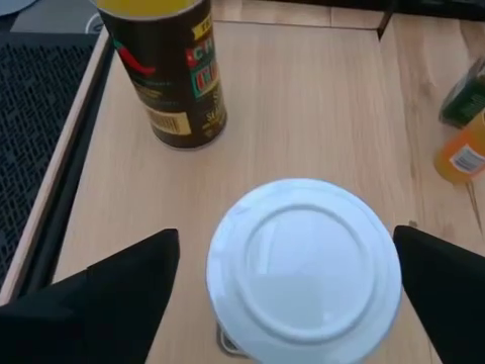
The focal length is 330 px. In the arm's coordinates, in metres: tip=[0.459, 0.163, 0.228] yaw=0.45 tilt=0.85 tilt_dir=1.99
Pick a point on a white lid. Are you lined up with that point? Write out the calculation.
White lid: pixel (304, 268)
Going straight down, the gripper lands at: (291, 242)
Error right in the image ≈ 0.000 m
Error up in the image ≈ -0.017 m
Image right, in the arm's axes = (cos(yaw), sin(yaw)) = (cos(0.45), sin(0.45)) = (0.900, 0.435)
Image up, in the arm's axes = (-sin(yaw), cos(yaw)) = (-0.435, 0.900)
Move = error right × image right + error up × image up = 0.000 × (0.900, 0.435) + (-0.017) × (-0.435, 0.900) = (0.007, -0.015) m
New position = tip + move = (0.459, 0.163) + (0.007, -0.015) = (0.466, 0.148) m
Length of the move = √(0.007² + (-0.015)²) = 0.017 m
Lined up (within 0.02 m)? 0.017 < 0.02, so yes
